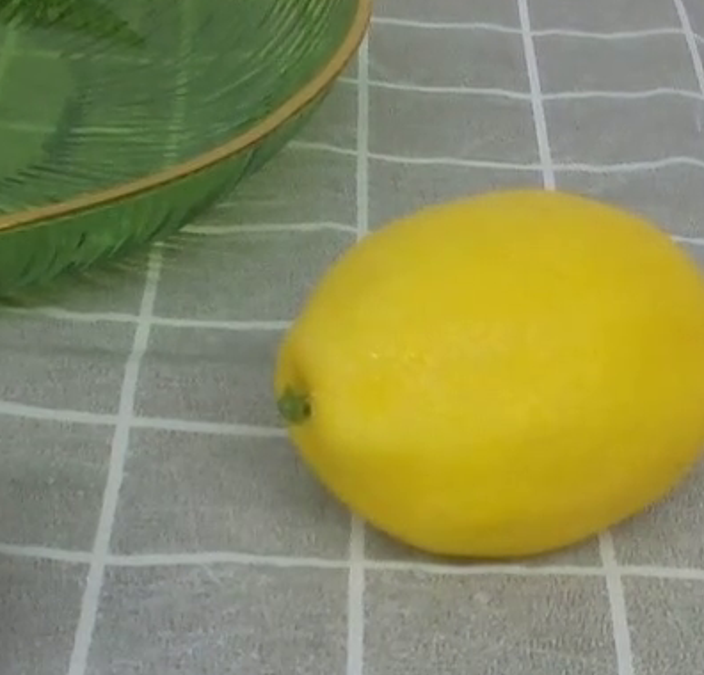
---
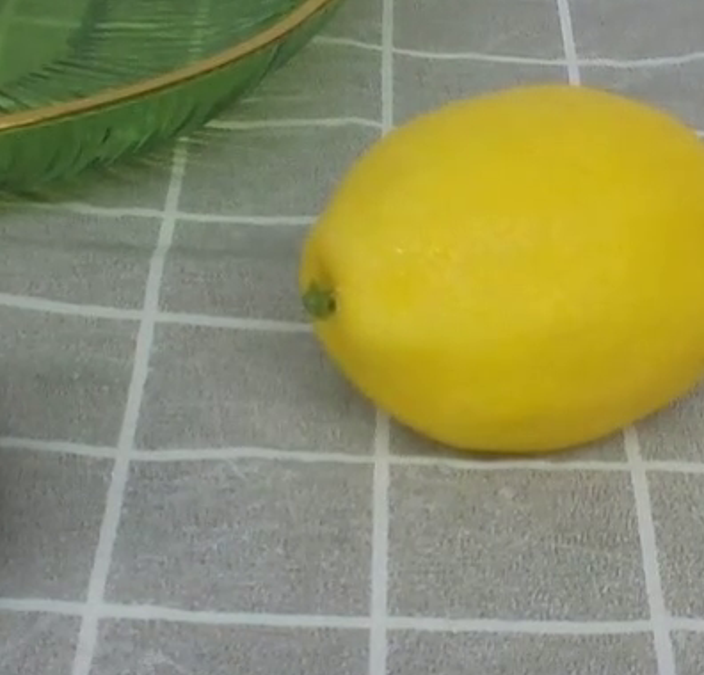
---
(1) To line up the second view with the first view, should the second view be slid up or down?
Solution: Down.
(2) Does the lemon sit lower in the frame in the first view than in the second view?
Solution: Yes.
